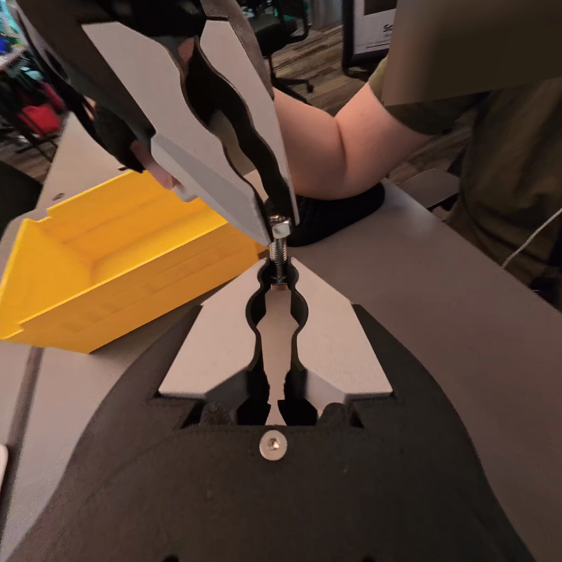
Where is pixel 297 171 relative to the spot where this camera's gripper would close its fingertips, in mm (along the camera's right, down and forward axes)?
(21, -122, 143)

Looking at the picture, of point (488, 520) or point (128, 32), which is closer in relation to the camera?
point (488, 520)

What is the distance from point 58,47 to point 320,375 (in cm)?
13.7

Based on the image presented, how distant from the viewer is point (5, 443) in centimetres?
27.4

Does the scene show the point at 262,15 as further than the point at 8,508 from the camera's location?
Yes

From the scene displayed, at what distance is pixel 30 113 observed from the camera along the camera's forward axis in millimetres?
2987

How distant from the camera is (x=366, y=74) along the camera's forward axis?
136.5 cm

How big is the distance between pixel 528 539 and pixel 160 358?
27.0 cm

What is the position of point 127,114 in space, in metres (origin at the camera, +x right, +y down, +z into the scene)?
(-0.057, -0.062, 0.087)

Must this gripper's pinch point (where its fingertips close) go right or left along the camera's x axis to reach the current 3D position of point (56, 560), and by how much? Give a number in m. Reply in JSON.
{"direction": "left", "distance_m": 0.035}

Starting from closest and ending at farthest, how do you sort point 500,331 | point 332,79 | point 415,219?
point 500,331 < point 415,219 < point 332,79

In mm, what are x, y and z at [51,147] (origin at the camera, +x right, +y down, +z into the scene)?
(-2947, -1716, 3022)

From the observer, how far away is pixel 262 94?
0.392ft

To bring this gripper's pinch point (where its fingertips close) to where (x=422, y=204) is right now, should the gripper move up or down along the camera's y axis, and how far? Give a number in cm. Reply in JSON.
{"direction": "up", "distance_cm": 14.2}

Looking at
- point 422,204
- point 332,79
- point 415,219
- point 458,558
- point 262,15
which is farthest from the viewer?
point 332,79

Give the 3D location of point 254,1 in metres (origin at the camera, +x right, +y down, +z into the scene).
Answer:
(-0.205, -2.183, 1.842)

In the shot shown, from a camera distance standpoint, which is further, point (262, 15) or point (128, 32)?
point (262, 15)

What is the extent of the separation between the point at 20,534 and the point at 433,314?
458 millimetres

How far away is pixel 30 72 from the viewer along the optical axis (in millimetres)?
3483

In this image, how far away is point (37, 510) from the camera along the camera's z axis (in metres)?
0.230

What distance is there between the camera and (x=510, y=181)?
253mm

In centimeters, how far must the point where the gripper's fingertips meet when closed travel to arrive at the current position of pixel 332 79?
293.1

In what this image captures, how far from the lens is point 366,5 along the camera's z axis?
1.731 ft

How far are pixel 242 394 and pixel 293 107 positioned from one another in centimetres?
30.0

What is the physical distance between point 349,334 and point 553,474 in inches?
9.30

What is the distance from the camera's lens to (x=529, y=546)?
159 mm

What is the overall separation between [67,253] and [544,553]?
608 mm
